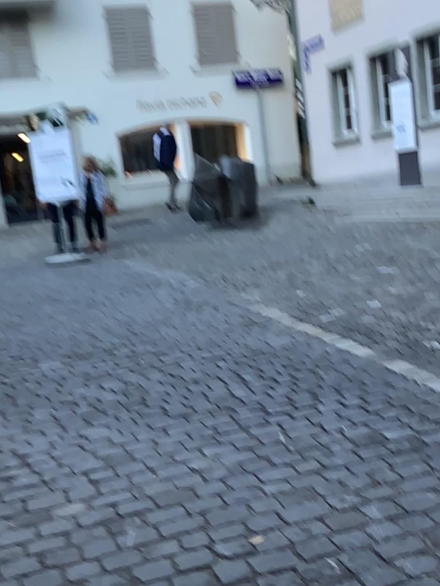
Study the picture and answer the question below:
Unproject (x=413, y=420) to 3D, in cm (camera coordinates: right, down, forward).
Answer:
(88, 58, 346)

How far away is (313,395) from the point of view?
3.91m

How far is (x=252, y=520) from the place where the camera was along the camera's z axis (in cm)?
269

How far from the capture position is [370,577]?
7.51 feet

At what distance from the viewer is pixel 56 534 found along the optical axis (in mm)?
2720

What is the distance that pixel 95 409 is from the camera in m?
4.01

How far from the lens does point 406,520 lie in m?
2.60

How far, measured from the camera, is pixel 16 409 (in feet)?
13.5

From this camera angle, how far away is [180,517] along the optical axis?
2765 millimetres

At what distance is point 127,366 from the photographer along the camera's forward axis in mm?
4718
